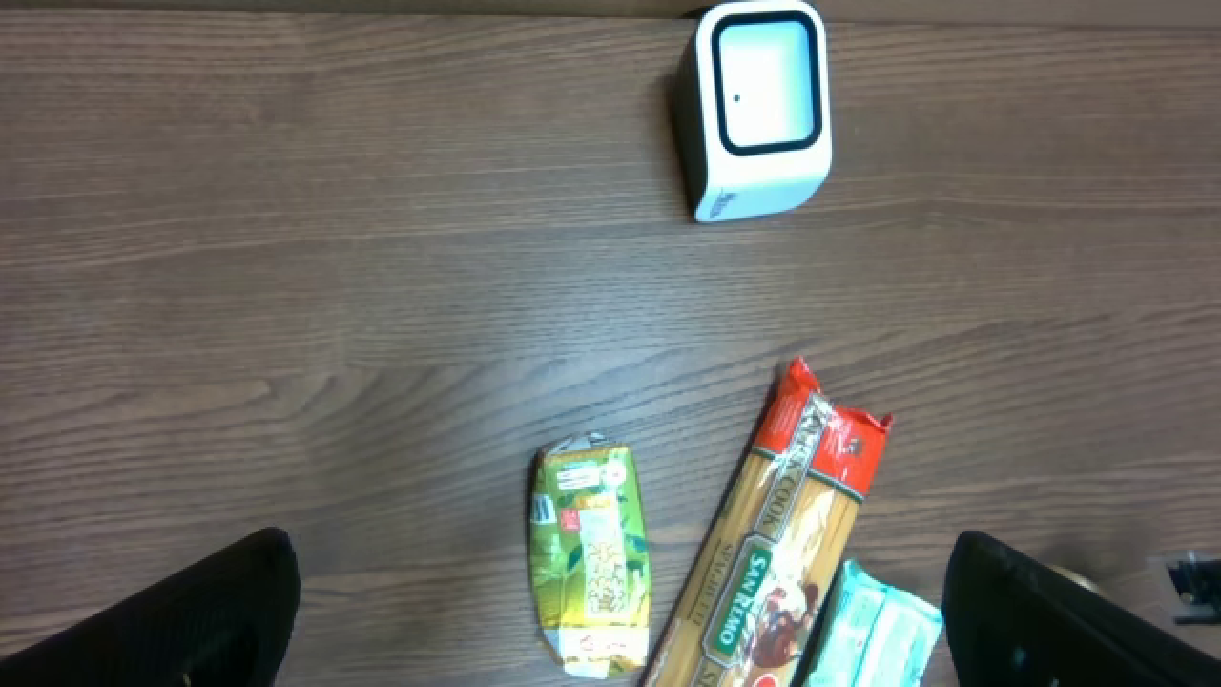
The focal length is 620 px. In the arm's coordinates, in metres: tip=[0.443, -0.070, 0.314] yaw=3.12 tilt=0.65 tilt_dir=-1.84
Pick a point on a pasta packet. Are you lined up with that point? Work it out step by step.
Pasta packet: at (586, 518)
Where the gripper would land if lowered vertically: (519, 479)
Error right in the image ≈ 0.039 m
Error up in the image ≈ -0.021 m
Image right, in the arm's axes = (cos(yaw), sin(yaw)) = (cos(3.12), sin(3.12)) = (-1.000, 0.022)
Image up, in the arm's axes = (-sin(yaw), cos(yaw)) = (-0.022, -1.000)
Move = error right × image right + error up × image up = 0.039 × (-1.000, 0.022) + (-0.021) × (-0.022, -1.000) = (-0.039, 0.022) m
Goal = tip + move = (0.443, -0.070) + (-0.039, 0.022) = (0.404, -0.048) m
Length of the move = √((-0.039)² + 0.022²) = 0.045 m
Lined up (within 0.02 m)? 0.045 ≥ 0.02, so no
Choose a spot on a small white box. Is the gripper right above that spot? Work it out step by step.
Small white box: at (752, 102)
Where the gripper would land if lowered vertically: (519, 479)
Error right in the image ≈ 0.134 m
Error up in the image ≈ 0.238 m
Image right, in the arm's axes = (cos(yaw), sin(yaw)) = (cos(3.12), sin(3.12)) = (-1.000, 0.022)
Image up, in the arm's axes = (-sin(yaw), cos(yaw)) = (-0.022, -1.000)
Move = error right × image right + error up × image up = 0.134 × (-1.000, 0.022) + 0.238 × (-0.022, -1.000) = (-0.139, -0.235) m
Goal = tip + move = (0.443, -0.070) + (-0.139, -0.235) = (0.304, -0.305) m
Length of the move = √((-0.139)² + (-0.235)²) = 0.273 m
Lined up (within 0.02 m)? 0.273 ≥ 0.02, so no
